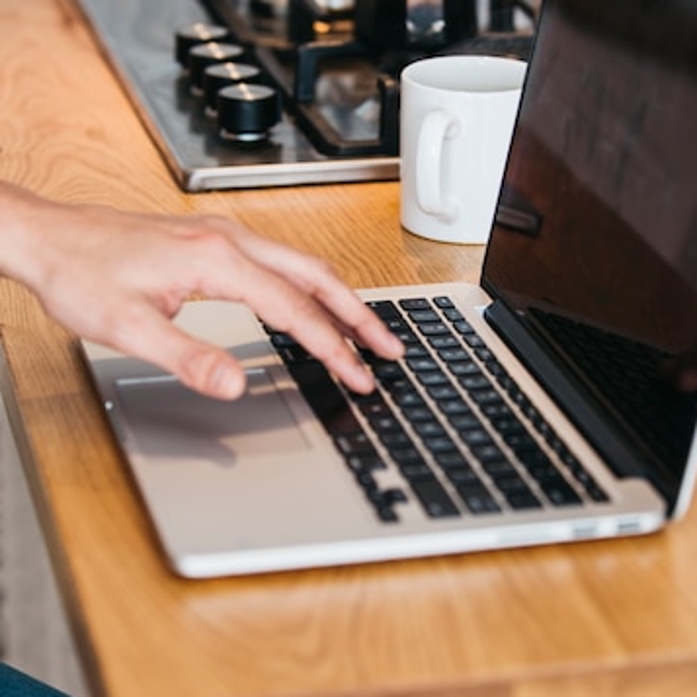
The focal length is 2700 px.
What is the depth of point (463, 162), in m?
1.640
